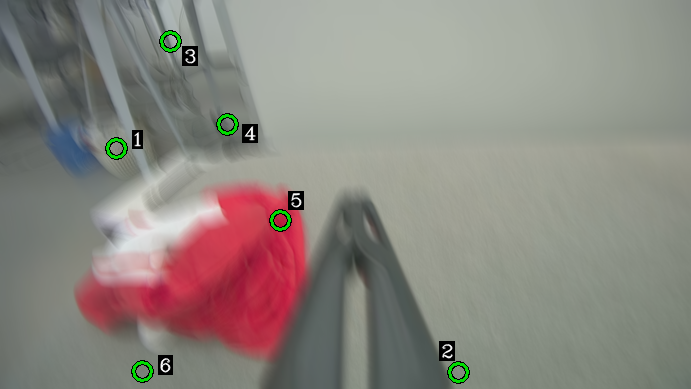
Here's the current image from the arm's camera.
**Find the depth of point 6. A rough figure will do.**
about 20 cm

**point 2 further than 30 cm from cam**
nope

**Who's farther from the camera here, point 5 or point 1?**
point 1

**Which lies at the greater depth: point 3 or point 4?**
point 3

